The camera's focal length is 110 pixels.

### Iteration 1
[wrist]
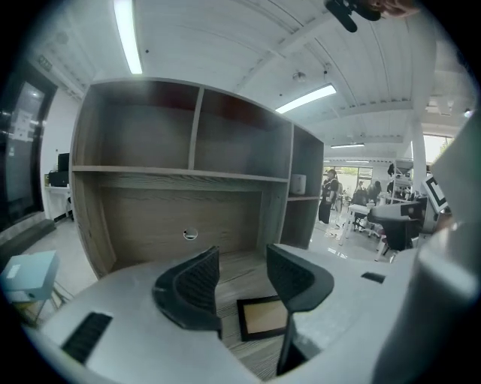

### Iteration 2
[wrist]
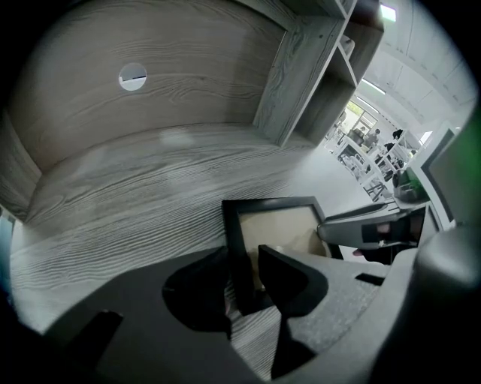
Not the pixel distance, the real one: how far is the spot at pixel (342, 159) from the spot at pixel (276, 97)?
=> Around 137.5 inches, point to point.
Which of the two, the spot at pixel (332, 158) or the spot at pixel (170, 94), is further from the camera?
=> It would be the spot at pixel (332, 158).
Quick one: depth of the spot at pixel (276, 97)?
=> The camera is 8.9 inches from the spot at pixel (276, 97).
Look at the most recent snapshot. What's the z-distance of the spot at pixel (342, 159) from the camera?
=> 95.4 inches, roughly.
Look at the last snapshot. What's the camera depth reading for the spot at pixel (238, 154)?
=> The camera is 8.0 inches from the spot at pixel (238, 154).
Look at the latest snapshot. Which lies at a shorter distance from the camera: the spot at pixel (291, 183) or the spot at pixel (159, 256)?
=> The nearer one is the spot at pixel (159, 256).
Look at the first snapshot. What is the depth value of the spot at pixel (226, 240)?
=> Around 17.7 inches.
